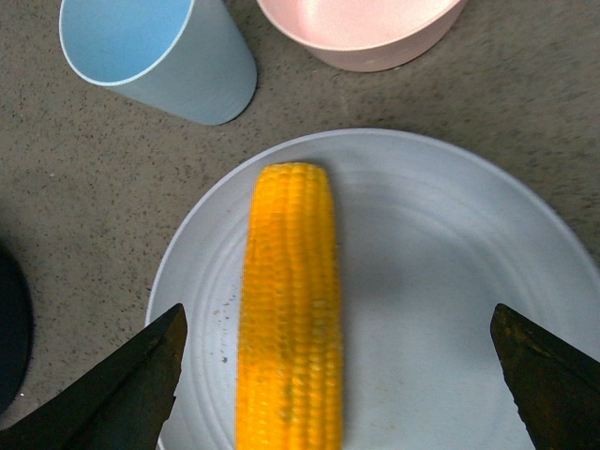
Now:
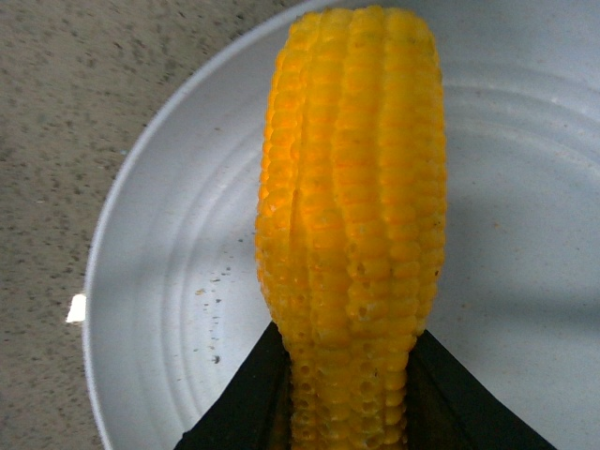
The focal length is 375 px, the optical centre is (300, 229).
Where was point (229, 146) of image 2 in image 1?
[235, 220]
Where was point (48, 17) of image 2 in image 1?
[140, 155]
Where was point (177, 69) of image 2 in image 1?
[209, 180]
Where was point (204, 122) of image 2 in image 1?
[221, 207]
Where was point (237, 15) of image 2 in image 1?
[243, 151]
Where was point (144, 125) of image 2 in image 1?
[188, 212]
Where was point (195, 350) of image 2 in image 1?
[211, 353]
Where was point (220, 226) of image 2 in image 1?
[230, 269]
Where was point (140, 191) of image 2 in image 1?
[184, 246]
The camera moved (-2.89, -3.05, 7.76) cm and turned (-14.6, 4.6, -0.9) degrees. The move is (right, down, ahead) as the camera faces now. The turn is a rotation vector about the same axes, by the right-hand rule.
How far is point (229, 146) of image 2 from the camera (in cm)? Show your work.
In image 1: (235, 220)
Lens distortion: small
Corrected for the turn = (235, 220) rotated by (14.6, -4.6, 0.9) degrees = (201, 119)
Parallax in x = 201 - 229 = -28 px
Pixels from centre = 201 - 300 = -99 px
Depth = (focal length * move right - pixels from centre * move ahead) / parallax = (375 * (-2.89) - (-99) * 7.76) / (-28) = (-1083.75 - (-768.24)) / (-28) = -315.51 / (-28) = 11.3 cm
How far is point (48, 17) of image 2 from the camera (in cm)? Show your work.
In image 1: (140, 155)
Lens distortion: small
Corrected for the turn = (140, 155) rotated by (14.6, -4.6, 0.9) degrees = (88, 39)
Parallax in x = 88 - 48 = 40 px
Pixels from centre = 88 - 300 = -212 px
Depth = (focal length * move right - pixels from centre * move ahead) / parallax = (375 * (-2.89) - (-212) * 7.76) / 40 = (-1083.75 - (-1645.12)) / 40 = 561.37 / 40 = 14.0 cm
